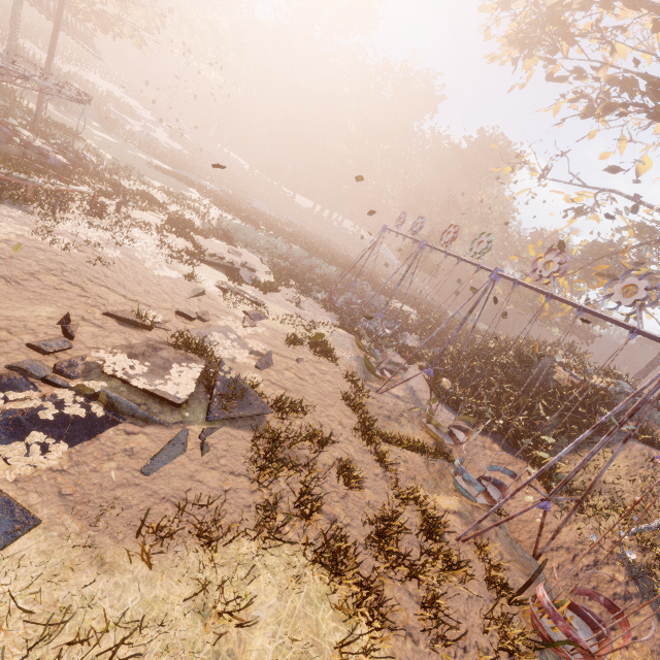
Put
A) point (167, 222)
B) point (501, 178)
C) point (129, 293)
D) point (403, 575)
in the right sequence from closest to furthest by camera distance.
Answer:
point (403, 575), point (129, 293), point (167, 222), point (501, 178)

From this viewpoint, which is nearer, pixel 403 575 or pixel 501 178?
pixel 403 575

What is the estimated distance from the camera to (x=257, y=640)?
422 centimetres

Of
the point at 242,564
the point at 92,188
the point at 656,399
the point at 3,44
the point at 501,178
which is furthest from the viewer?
the point at 501,178

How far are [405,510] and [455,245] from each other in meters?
66.3

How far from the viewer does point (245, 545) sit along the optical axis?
17.1 feet

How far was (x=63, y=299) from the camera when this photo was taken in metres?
8.36

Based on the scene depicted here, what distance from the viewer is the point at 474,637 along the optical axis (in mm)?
5766

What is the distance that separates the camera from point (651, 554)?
31.6 feet

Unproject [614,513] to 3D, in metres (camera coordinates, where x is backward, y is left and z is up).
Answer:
(-11.06, -9.52, -6.14)

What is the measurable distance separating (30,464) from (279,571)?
3.96 meters

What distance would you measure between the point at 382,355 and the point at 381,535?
35.8ft

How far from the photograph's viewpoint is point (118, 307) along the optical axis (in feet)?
30.4

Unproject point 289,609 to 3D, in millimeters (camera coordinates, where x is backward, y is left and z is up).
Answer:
(-4719, 582, -4004)

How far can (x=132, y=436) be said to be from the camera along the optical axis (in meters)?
5.91

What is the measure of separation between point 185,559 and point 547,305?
32205 millimetres

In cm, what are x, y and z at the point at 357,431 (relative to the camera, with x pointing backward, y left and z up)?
(-970, -80, -298)

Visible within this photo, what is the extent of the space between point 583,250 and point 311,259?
123ft

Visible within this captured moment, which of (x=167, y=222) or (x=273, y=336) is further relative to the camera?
(x=167, y=222)

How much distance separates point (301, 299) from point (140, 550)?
637 inches

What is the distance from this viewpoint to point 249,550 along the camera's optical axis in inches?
204

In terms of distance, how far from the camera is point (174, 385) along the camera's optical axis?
7.19 m

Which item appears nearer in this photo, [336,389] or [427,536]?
[427,536]
